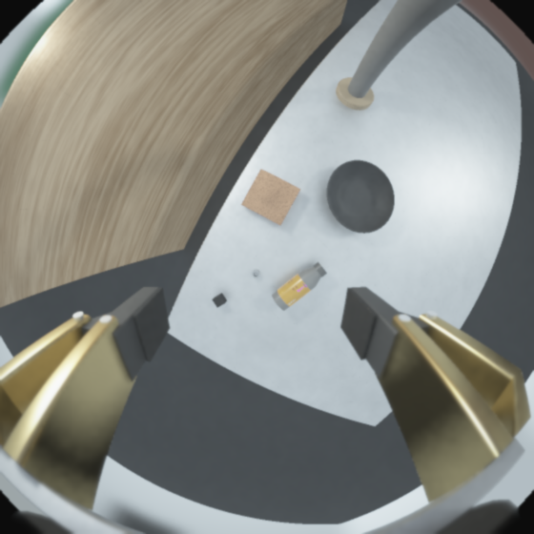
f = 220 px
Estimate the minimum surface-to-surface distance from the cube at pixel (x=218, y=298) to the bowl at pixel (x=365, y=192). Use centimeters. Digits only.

28.1

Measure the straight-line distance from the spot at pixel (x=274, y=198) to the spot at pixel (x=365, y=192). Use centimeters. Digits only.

19.5

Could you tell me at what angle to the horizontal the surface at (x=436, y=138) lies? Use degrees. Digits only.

0

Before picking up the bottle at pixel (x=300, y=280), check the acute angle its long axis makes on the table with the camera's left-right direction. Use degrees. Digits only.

40

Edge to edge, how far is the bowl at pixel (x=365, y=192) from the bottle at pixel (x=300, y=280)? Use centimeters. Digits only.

8.6

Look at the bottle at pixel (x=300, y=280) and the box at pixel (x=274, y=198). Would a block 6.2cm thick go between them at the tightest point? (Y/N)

Y.

